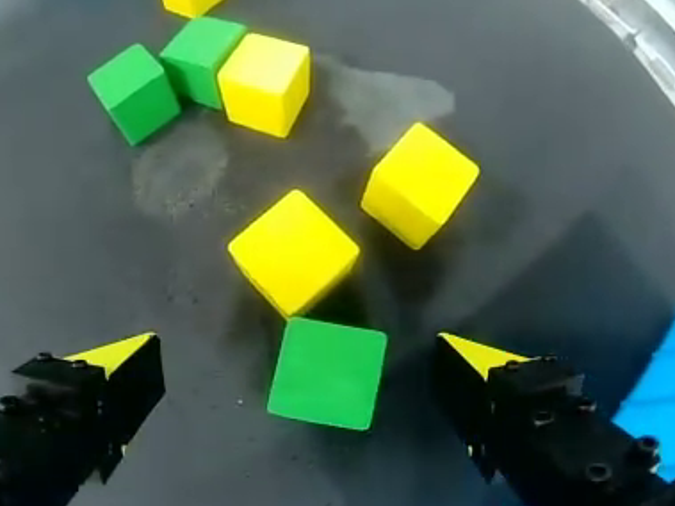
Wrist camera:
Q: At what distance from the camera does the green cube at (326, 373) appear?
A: The green cube at (326, 373) is at a depth of 9.6 centimeters.
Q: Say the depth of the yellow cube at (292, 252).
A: From where the picture was taken, the yellow cube at (292, 252) is about 11.2 centimeters away.
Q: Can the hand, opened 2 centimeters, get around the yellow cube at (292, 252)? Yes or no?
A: No.
